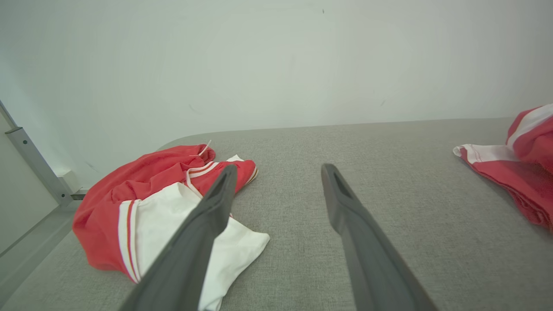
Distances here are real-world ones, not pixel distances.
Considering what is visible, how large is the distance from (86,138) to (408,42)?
1.082 m

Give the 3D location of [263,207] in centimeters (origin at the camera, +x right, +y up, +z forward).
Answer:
(-1.6, -5.4, 26.8)

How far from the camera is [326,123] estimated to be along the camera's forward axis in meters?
0.667

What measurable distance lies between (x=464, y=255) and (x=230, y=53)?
2.096ft

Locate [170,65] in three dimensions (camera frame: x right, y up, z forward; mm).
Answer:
(-307, 292, 606)

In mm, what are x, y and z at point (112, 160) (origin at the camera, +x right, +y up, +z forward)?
(-613, 19, 774)

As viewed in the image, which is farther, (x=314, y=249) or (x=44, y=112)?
(x=44, y=112)

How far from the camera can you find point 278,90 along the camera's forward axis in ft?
2.054

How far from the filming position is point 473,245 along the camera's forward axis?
20.4 cm

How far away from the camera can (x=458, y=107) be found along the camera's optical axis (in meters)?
0.625

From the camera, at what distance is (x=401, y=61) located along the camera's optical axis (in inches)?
22.57

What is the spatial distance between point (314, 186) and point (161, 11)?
620 mm

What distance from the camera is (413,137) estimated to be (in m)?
0.391

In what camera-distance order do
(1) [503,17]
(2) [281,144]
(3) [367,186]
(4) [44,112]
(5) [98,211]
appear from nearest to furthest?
(5) [98,211] < (3) [367,186] < (2) [281,144] < (1) [503,17] < (4) [44,112]

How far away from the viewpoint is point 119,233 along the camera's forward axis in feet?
0.645

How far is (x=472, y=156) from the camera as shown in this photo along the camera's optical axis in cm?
29.4

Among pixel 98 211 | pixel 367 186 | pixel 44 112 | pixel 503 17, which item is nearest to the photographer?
pixel 98 211

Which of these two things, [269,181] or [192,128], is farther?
[192,128]

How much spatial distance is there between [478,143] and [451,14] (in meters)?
0.399

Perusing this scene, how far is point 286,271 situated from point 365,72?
0.587 m

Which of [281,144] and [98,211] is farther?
[281,144]

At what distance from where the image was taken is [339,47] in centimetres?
56.5

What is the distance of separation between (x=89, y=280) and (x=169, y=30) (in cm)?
61.1
